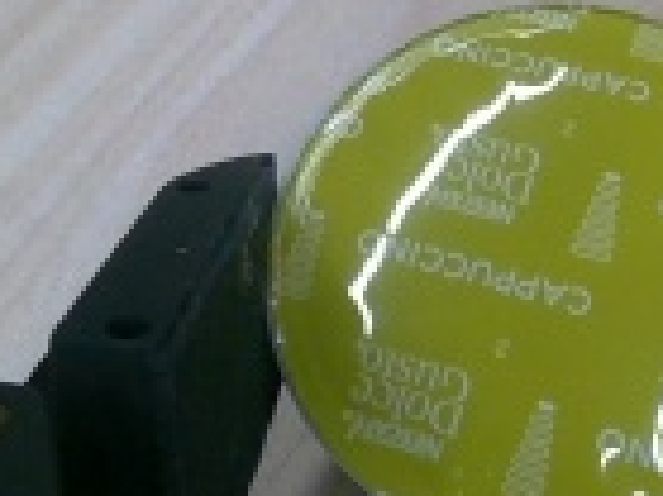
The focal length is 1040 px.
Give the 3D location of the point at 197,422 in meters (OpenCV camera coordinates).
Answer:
(-0.009, 0.012, 0.076)

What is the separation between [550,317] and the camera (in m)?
0.080

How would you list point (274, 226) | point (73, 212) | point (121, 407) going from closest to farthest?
point (121, 407)
point (274, 226)
point (73, 212)

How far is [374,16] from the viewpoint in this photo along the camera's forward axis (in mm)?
147

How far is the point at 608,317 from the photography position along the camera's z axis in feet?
0.260

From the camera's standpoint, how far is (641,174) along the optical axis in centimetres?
8.2

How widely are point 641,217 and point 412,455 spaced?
2.6cm

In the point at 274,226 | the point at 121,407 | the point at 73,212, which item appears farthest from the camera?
the point at 73,212

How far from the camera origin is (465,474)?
7.9cm

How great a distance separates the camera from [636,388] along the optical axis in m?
0.078

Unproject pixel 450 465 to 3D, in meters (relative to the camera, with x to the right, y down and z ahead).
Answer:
(0.009, 0.016, 0.080)

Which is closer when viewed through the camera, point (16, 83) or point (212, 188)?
point (212, 188)

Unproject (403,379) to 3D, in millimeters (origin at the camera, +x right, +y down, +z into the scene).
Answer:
(6, 10, 82)

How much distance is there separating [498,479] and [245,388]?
0.022m

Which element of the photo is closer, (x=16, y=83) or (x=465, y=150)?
(x=465, y=150)

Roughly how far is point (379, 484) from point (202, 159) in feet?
0.230

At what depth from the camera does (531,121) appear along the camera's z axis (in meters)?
0.084

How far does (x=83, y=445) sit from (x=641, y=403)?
0.132 feet

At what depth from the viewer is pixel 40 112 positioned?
5.74 inches

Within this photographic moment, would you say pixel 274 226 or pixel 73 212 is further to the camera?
pixel 73 212

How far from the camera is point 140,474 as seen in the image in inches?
2.83

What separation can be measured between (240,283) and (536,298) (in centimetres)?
2.4

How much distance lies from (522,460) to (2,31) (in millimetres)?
106
